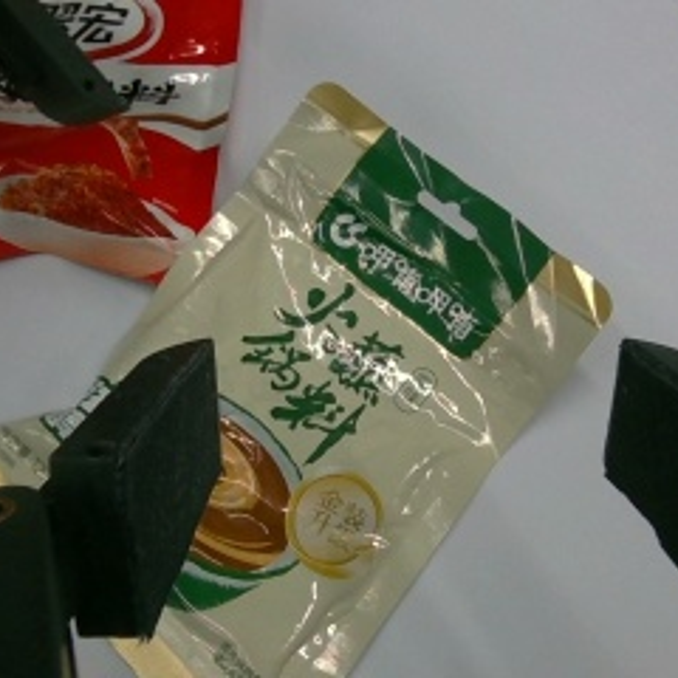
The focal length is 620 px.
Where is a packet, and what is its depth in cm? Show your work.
Pixel: (402, 331)
Opposite edges: (169, 275), (433, 543)
Size in the image = √((433 - 169)² + (543 - 275)²) = 376 px
True size ≈ 12.0 cm
Distance from the camera = focal length · true size / size in the image = 620 · 12.0 / 376 = 19.8 cm
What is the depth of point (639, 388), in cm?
9.1
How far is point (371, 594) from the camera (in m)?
0.171
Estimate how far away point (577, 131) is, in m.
0.291
